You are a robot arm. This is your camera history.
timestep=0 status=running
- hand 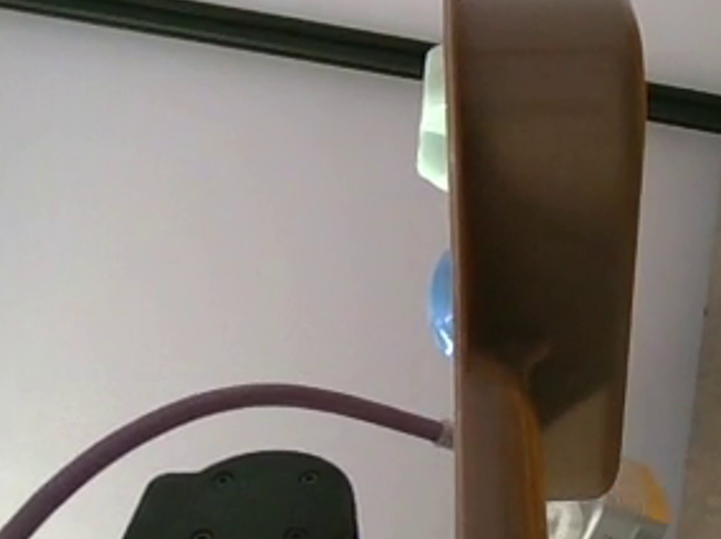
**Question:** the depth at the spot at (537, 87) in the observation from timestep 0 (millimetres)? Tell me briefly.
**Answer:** The camera is 111 mm from the spot at (537, 87) in the observation from timestep 0.

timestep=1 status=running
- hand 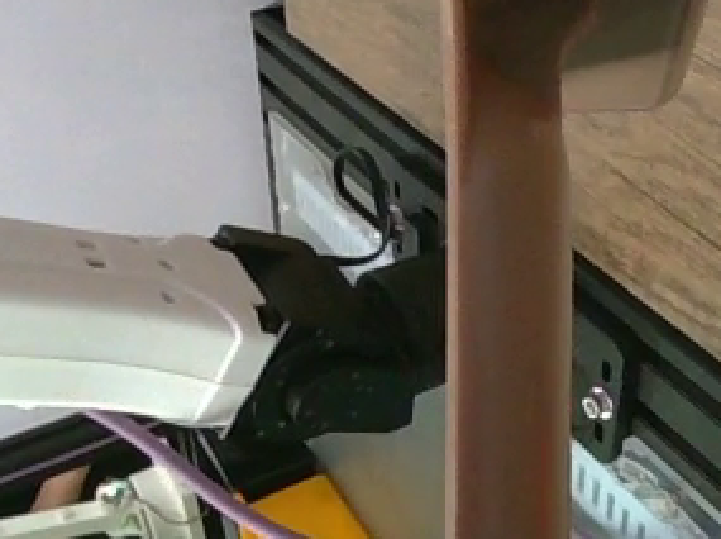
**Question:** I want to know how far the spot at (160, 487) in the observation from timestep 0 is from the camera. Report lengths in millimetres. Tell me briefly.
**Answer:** Its depth is about 310 mm.

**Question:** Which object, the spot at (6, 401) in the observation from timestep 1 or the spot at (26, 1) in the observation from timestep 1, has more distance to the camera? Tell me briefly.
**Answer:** The spot at (26, 1) in the observation from timestep 1 is further away.

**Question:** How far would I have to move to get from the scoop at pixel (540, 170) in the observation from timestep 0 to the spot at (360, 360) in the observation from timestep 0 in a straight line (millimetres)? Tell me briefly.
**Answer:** Best guess: 793 mm.

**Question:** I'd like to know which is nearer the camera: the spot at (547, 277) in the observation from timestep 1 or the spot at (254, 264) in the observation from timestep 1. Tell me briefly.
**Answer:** That's the spot at (547, 277) in the observation from timestep 1.

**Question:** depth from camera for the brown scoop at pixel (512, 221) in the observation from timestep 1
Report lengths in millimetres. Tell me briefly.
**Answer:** Around 78 mm.

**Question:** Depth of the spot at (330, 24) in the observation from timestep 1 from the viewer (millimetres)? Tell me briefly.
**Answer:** Estimated at 579 mm.

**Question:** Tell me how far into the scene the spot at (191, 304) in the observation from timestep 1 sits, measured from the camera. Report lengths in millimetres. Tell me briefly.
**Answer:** The camera is 371 mm from the spot at (191, 304) in the observation from timestep 1.

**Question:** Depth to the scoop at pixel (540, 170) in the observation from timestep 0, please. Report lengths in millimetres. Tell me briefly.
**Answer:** The scoop at pixel (540, 170) in the observation from timestep 0 sits about 113 mm away.

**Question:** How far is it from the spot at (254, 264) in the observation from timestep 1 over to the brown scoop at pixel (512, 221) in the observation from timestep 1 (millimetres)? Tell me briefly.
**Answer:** Around 339 mm, point to point.

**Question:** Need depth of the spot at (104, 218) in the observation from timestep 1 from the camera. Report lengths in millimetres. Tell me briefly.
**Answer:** 731 mm from the camera.

